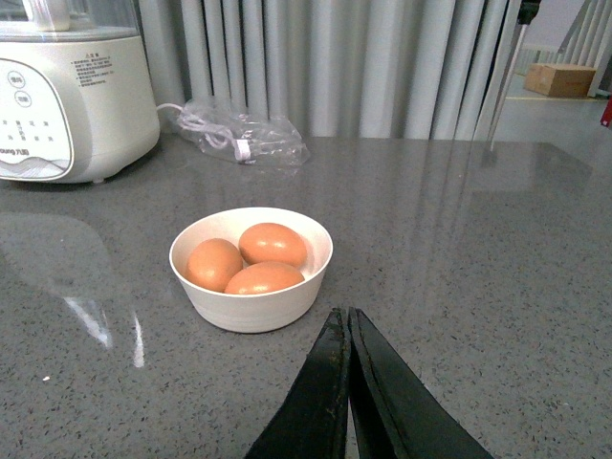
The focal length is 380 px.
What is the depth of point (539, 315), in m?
0.29
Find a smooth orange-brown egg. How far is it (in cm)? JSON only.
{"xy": [266, 276], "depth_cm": 25.4}
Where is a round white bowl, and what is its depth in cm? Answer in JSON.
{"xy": [266, 311], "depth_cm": 24.5}
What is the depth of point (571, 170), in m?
0.56
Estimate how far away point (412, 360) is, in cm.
25.1
